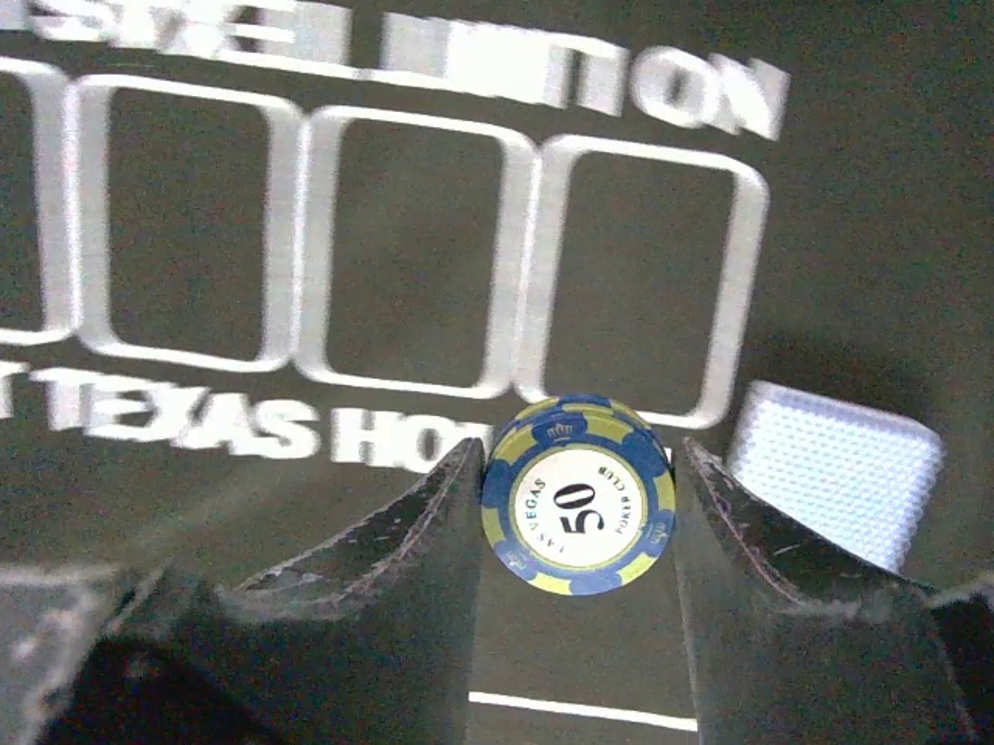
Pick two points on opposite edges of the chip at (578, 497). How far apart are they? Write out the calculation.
True size ~ 4.2 cm
Endpoints: (578, 396), (578, 595)
Size in the image = 595 - 396 = 199 px
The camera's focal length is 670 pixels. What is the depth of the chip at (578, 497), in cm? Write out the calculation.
Depth = focal length * true size / size in the image = 670 * 4.2 / 199 = 14.1 cm
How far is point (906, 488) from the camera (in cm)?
23.5
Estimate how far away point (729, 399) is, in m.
0.243
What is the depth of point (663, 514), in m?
0.136
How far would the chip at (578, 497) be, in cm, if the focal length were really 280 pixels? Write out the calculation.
Depth = focal length * true size / size in the image = 280 * 4.2 / 199 = 5.9 cm
